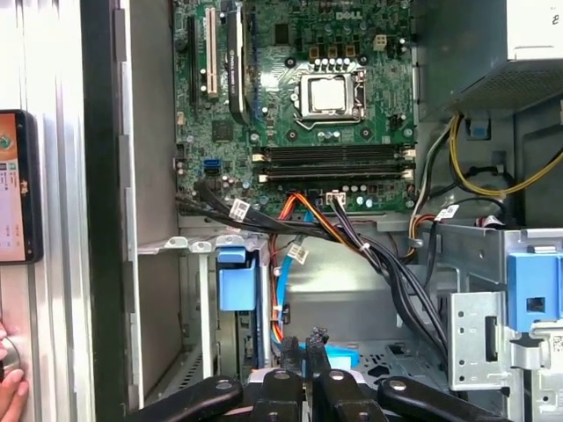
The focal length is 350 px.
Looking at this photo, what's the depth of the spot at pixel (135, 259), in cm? approx. 21.0 centimetres
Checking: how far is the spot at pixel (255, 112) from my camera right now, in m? approx. 0.349 metres
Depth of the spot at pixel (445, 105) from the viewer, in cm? approx. 31.1 centimetres
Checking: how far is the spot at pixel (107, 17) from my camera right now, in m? approx. 0.202 metres
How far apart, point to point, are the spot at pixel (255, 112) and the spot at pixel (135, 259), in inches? approx. 7.9 inches
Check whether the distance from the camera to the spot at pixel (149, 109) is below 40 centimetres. yes
